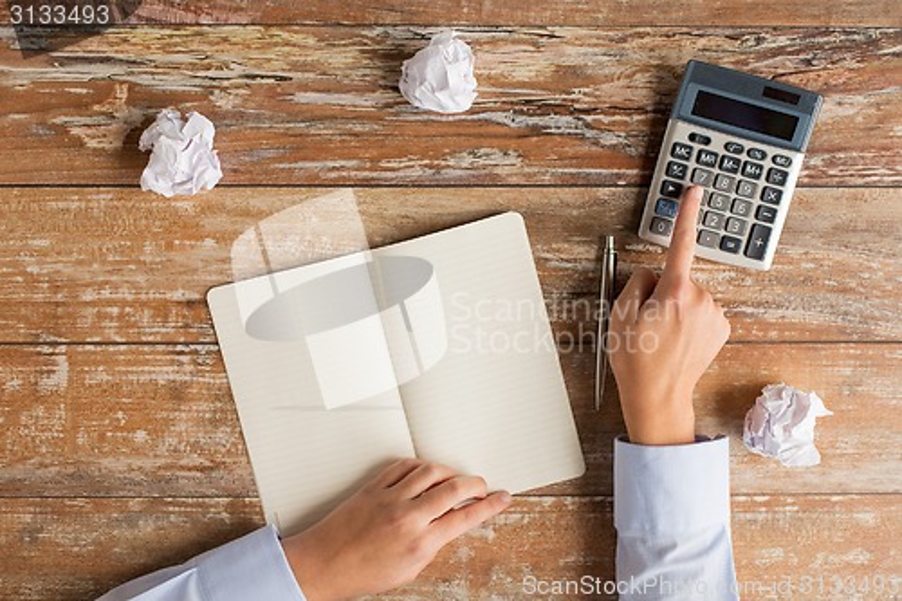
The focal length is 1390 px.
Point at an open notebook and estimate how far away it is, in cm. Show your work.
Location: (399, 369)
Edges: (233, 387), (554, 351)
Size in the image = sqrt((554 - 233)^2 + (387 - 351)^2) = 323 px
Physical size ≈ 26.2 cm
Distance from the camera = focal length * physical size / size in the image = 1390 * 26.2 / 323 = 112.7 cm
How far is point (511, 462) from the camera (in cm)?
113.3
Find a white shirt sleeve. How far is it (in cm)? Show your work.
Location: (673, 522)
Edges: (666, 446), (681, 600)
Size in the image = sqrt((681 - 666)^2 + (600 - 446)^2) = 155 px
Physical size ≈ 12.2 cm
Distance from the camera = focal length * physical size / size in the image = 1390 * 12.2 / 155 = 109.4 cm
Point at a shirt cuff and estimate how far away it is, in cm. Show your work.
Location: (670, 486)
Edges: (614, 495), (727, 479)
Size in the image = sqrt((727 - 614)^2 + (495 - 479)^2) = 114 px
Physical size ≈ 9.1 cm
Distance from the camera = focal length * physical size / size in the image = 1390 * 9.1 / 114 = 111.0 cm
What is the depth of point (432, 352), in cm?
112.7
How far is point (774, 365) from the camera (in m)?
1.130
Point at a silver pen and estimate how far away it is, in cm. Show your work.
Location: (605, 314)
Edges: (596, 410), (610, 237)
Size in the image = sqrt((610 - 596)^2 + (410 - 237)^2) = 174 px
Physical size ≈ 13.9 cm
Distance from the camera = focal length * physical size / size in the image = 1390 * 13.9 / 174 = 111.0 cm
